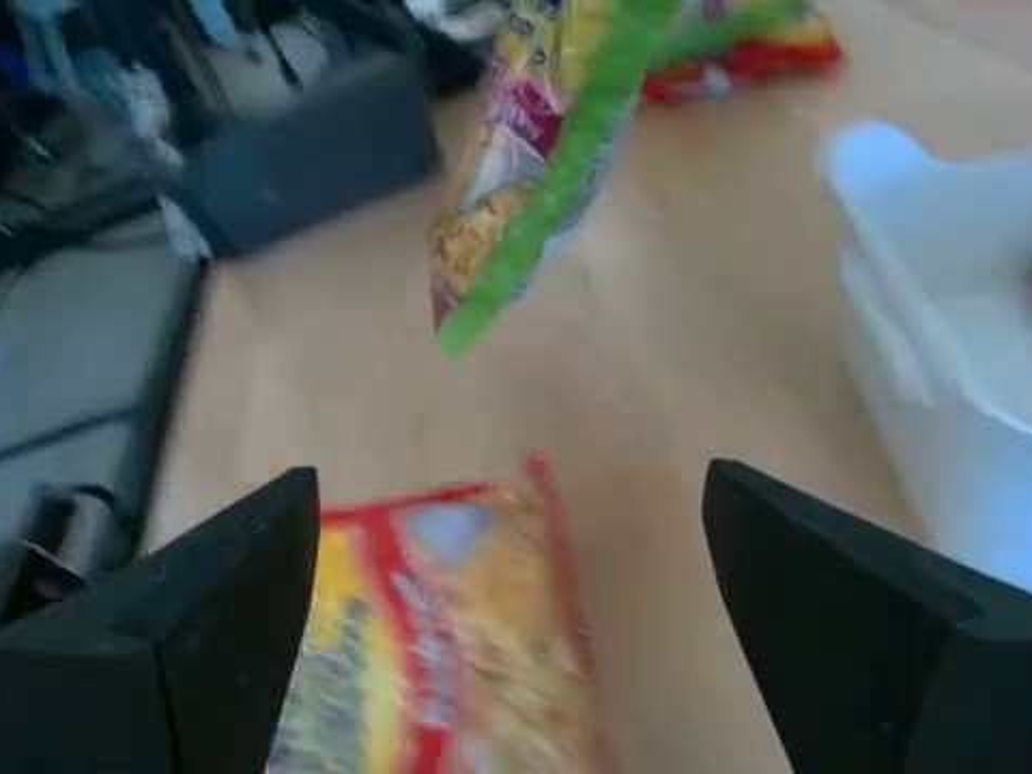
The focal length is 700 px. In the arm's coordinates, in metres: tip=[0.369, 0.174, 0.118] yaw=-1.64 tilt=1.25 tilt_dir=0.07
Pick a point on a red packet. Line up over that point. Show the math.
Red packet: at (431, 643)
Where the gripper would land: below the image
Gap right in the image ≈ -0.052 m
Gap up in the image ≈ 0.035 m
Image right, in the arm's axes = (cos(yaw), sin(yaw)) = (cos(-1.64), sin(-1.64)) = (-0.069, -0.998)
Image up, in the arm's axes = (-sin(yaw), cos(yaw)) = (0.998, -0.069)
Move = gap right * image right + gap up * image up = -0.052 * (-0.069, -0.998) + 0.035 * (0.998, -0.069) = (0.039, 0.049) m
Target = tip + move = (0.369, 0.174) + (0.039, 0.049) = (0.408, 0.223) m
Distance to move = sqrt(0.039^2 + 0.049^2) = 0.063 m
Lined up already (within 0.02 m)? 0.063 >= 0.02, so no
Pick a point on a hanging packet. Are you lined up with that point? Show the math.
Hanging packet: at (549, 149)
Where the gripper would land: below the image
Gap right in the image ≈ 0.021 m
Gap up in the image ≈ 0.141 m
Image right, in the arm's axes = (cos(yaw), sin(yaw)) = (cos(-1.64), sin(-1.64)) = (-0.069, -0.998)
Image up, in the arm's axes = (-sin(yaw), cos(yaw)) = (0.998, -0.069)
Move = gap right * image right + gap up * image up = 0.021 * (-0.069, -0.998) + 0.141 * (0.998, -0.069) = (0.139, -0.031) m
Target = tip + move = (0.369, 0.174) + (0.139, -0.031) = (0.508, 0.143) m
Distance to move = sqrt(0.139^2 + (-0.031)^2) = 0.142 m
Lined up (within 0.02 m)? 0.142 >= 0.02, so no
